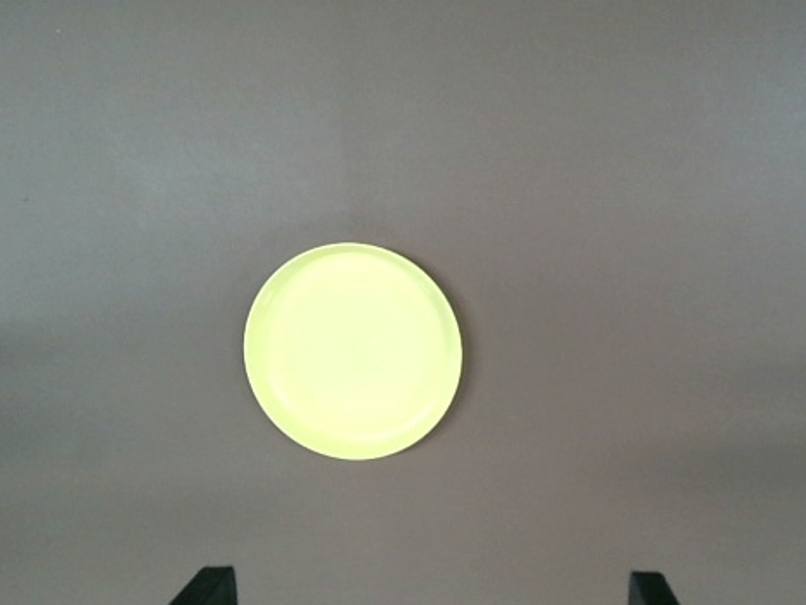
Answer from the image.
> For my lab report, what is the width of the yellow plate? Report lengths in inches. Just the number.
7.2
